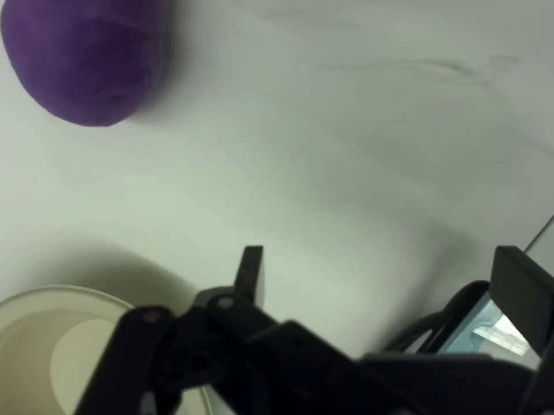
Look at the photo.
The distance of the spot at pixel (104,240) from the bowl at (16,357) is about 9.3 cm.
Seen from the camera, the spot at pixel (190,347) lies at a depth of 11.3 cm.
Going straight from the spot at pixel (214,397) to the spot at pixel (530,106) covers 24.7 cm.
